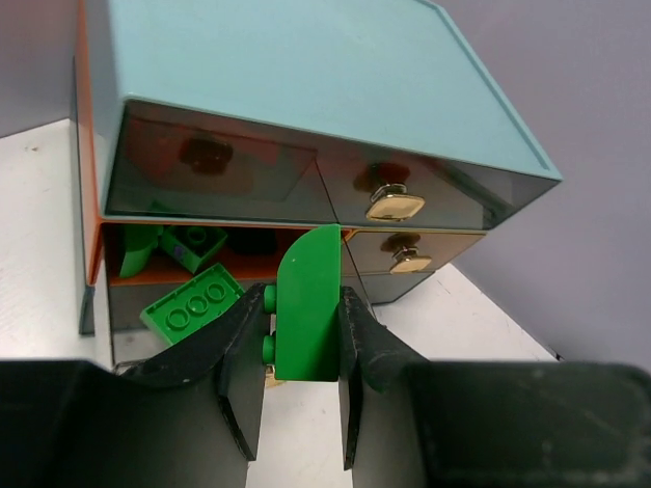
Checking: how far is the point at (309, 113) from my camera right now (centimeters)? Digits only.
20.1

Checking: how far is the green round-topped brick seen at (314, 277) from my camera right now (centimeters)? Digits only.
12.4

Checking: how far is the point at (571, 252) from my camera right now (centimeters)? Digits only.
57.3

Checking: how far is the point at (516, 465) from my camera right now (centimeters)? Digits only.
2.9

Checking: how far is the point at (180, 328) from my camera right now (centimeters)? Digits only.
24.7

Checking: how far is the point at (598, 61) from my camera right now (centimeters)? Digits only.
45.5

